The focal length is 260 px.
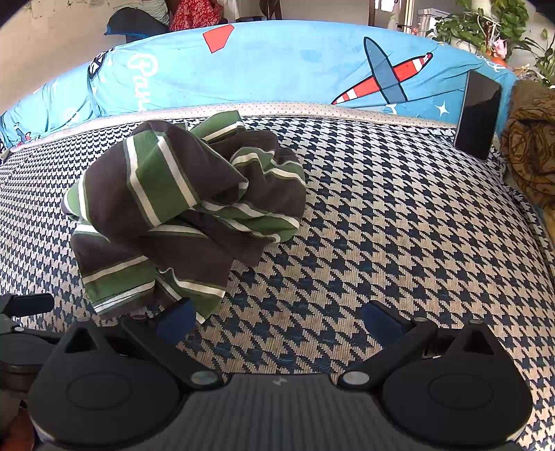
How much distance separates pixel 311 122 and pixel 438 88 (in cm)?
24.8

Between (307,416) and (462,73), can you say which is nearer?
(307,416)

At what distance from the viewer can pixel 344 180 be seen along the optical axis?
0.29 metres

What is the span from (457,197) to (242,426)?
33.0cm

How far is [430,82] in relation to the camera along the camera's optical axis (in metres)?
0.33

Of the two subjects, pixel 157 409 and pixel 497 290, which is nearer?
pixel 157 409

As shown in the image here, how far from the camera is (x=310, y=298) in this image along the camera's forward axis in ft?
0.67

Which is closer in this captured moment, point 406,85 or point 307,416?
point 307,416

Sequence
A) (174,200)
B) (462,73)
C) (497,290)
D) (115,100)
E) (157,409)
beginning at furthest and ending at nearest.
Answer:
(115,100), (462,73), (497,290), (174,200), (157,409)

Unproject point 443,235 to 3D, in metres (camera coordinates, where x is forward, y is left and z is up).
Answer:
(0.229, -0.169, 0.006)

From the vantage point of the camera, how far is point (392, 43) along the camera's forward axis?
313 mm

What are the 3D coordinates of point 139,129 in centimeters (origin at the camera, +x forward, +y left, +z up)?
(15.9, 10.3, 8.3)

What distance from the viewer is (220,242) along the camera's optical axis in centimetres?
21.4

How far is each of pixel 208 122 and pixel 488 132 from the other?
465 millimetres

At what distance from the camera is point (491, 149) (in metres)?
0.33

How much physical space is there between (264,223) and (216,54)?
0.37m

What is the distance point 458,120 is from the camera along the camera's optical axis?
1.171 feet

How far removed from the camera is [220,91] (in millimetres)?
418

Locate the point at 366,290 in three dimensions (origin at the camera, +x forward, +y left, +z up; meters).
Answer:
(0.202, -0.072, -0.041)

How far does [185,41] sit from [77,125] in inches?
14.87

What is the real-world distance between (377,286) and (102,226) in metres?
0.22

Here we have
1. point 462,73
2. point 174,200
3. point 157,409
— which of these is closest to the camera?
point 157,409

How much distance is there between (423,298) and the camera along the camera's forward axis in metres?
0.19
